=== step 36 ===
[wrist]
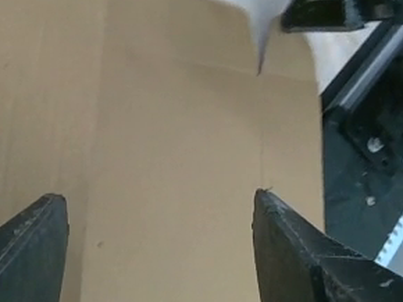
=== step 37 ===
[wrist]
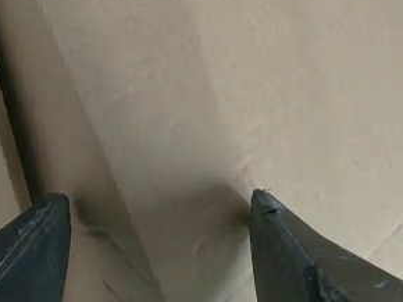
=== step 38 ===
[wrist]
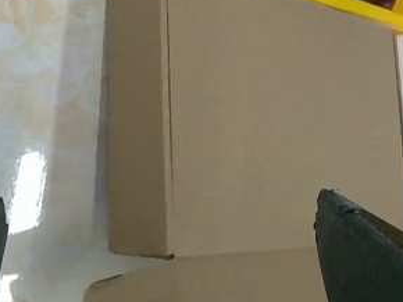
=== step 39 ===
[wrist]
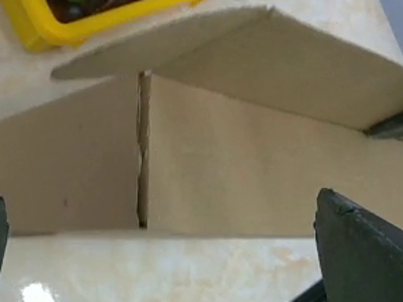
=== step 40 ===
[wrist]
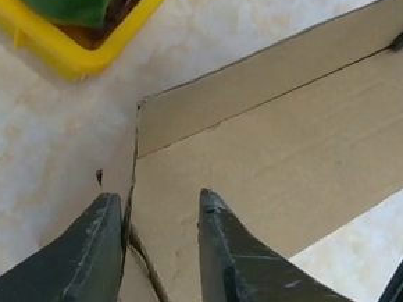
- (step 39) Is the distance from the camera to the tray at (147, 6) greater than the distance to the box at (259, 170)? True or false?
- true
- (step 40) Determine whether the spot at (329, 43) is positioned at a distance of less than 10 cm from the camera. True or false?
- false
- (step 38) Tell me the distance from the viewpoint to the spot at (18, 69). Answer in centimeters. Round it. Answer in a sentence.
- I'd say 33 cm.
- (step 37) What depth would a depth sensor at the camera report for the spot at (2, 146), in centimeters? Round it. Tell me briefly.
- About 15 cm from the camera.
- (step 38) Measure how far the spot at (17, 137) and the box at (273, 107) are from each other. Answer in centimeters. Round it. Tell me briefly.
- Roughly 17 cm in a straight line.
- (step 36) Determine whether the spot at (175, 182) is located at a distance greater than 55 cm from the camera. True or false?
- false
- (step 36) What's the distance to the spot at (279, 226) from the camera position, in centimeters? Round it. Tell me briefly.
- Roughly 12 cm from the viewpoint.
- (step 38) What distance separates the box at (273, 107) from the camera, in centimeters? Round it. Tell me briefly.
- Estimated at 37 cm.
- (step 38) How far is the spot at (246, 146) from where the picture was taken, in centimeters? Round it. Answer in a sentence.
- I'd estimate 35 cm.
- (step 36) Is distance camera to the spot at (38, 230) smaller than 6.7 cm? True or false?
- false
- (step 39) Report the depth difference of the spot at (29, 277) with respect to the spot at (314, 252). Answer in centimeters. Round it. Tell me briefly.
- Close to -19 cm.
